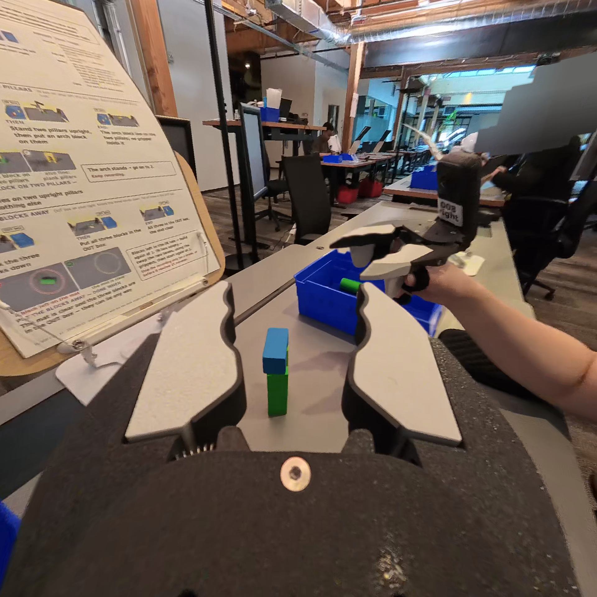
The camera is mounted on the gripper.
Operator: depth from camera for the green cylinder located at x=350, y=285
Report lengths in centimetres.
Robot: 66.6 centimetres.
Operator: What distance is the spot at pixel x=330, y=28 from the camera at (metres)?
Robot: 4.509 metres.
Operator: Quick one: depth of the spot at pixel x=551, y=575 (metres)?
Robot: 0.041 metres.
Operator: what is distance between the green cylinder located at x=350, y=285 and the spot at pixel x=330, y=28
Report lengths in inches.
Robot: 243.5 inches.
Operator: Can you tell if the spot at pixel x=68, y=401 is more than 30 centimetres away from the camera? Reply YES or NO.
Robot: YES.
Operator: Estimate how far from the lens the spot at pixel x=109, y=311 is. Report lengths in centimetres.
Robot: 33.3 centimetres.
